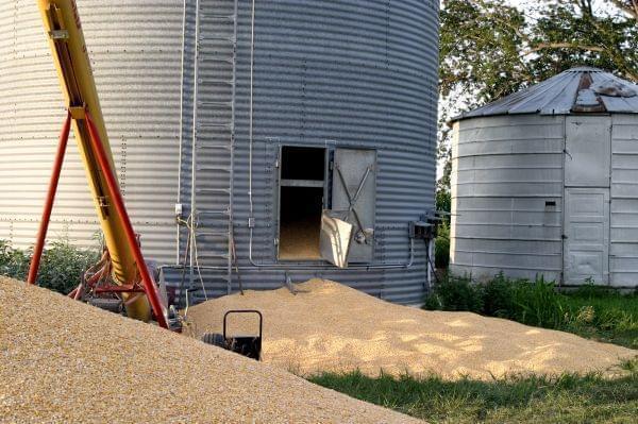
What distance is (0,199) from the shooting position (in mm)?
13031

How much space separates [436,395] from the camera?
7664mm

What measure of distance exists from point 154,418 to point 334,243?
785cm

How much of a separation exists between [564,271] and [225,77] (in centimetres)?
854

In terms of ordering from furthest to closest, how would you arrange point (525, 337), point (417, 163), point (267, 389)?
point (417, 163) → point (525, 337) → point (267, 389)

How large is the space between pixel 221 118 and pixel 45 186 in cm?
276

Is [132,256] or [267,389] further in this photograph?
[132,256]

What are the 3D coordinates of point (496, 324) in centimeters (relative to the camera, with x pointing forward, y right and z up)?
(1181, 239, -152)

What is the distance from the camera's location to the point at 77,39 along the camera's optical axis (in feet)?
26.4

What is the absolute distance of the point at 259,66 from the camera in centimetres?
1230

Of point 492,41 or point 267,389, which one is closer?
point 267,389

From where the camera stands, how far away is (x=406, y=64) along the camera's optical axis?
1366 cm

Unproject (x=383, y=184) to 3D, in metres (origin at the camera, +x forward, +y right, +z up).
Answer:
(13.26, 0.98, 0.42)

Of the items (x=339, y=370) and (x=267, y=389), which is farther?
(x=339, y=370)

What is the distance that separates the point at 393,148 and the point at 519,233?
5.57 meters

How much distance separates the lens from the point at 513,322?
12266mm

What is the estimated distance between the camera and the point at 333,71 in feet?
41.7

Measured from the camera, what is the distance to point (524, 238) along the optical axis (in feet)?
58.4

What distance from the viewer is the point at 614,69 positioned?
26266 millimetres

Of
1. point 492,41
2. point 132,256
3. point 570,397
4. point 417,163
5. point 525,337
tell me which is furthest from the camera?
point 492,41

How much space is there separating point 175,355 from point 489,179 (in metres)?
13.3

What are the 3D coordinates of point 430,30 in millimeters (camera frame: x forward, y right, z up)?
(14406, 1832, 2998)

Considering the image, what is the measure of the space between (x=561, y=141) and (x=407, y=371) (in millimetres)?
10036
